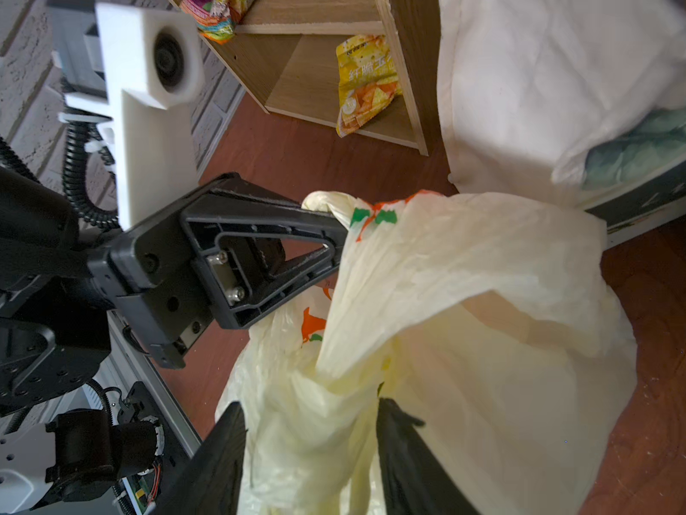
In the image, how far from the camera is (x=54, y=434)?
0.978ft

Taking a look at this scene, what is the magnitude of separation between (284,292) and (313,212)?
4.0 cm

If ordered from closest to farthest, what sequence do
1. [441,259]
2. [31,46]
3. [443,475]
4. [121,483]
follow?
[443,475] → [441,259] → [31,46] → [121,483]

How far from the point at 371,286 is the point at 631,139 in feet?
0.445

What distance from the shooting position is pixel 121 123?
107 millimetres

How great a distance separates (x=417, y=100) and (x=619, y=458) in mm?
314

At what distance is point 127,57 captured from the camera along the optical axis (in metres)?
0.097

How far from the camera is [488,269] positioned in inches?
3.51

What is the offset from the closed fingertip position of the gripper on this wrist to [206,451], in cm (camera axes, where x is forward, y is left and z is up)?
(-2.5, 2.2, 0.3)

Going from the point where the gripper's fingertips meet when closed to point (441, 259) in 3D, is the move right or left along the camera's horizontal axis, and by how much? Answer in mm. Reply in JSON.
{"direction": "right", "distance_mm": 41}

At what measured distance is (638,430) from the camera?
24.4 centimetres

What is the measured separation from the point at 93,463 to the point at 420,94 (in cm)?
52.4

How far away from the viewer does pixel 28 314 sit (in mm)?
146

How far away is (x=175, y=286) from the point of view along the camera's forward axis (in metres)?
0.128

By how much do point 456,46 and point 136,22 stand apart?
0.552 feet

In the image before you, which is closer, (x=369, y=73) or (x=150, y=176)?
(x=150, y=176)

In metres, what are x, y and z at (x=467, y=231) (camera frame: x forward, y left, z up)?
(0.095, -0.038, 0.008)

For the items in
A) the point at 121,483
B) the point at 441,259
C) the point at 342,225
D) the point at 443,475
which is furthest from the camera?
the point at 121,483

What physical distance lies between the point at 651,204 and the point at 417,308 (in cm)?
19.6

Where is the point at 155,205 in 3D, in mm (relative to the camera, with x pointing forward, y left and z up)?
(127, 89, 23)

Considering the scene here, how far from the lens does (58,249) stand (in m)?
0.135

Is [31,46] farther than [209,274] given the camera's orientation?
Yes

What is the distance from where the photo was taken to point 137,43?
95mm

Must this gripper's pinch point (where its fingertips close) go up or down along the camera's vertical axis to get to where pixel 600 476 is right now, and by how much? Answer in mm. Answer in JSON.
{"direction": "down", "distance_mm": 104}

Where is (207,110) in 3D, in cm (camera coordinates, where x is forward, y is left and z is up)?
(59.1, 29.7, 29.8)

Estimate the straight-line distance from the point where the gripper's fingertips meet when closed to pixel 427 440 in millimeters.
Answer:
45

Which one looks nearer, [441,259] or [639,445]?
[441,259]
